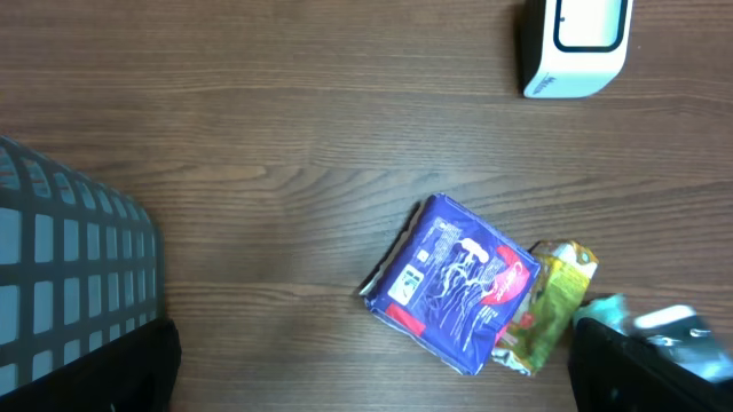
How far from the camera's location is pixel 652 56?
17.63 inches

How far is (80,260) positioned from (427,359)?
0.316m

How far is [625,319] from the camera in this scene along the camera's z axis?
0.400m

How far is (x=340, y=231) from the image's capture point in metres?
0.399

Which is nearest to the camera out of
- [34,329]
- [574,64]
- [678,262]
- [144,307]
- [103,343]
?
[34,329]

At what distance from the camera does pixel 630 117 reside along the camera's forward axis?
1.433ft

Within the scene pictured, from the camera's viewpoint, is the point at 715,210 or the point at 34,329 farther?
the point at 715,210

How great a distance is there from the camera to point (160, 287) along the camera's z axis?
1.198ft

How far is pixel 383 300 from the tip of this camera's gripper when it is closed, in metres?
0.248

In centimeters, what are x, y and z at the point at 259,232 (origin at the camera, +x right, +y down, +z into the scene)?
(-11.6, 2.7, 39.3)

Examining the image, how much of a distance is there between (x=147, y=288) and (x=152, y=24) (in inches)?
11.58

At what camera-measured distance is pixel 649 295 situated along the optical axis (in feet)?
1.357

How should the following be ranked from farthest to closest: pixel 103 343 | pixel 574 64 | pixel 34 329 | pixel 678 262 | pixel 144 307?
pixel 678 262, pixel 574 64, pixel 144 307, pixel 103 343, pixel 34 329

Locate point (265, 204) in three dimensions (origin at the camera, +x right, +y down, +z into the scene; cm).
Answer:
(-11.1, -0.3, 39.7)

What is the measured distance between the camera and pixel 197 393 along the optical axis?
0.371 meters

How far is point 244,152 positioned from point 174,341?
1.097ft

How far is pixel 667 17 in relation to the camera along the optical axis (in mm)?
455

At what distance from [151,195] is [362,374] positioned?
0.291 meters

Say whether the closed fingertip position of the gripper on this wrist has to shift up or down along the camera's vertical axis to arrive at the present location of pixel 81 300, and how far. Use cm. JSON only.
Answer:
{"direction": "down", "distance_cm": 2.4}

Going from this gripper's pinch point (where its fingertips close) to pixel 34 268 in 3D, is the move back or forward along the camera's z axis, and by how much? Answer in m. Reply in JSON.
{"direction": "forward", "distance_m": 0.096}

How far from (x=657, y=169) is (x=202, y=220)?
52.0 cm

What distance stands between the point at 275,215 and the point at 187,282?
0.370ft

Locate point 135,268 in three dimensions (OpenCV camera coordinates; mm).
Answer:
(-192, 50, 304)

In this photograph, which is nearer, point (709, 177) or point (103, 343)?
point (103, 343)

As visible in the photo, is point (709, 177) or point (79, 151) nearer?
point (79, 151)

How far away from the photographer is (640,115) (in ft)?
1.438

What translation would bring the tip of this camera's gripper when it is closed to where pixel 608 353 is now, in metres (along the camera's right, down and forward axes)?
(0.051, -0.003, -0.018)
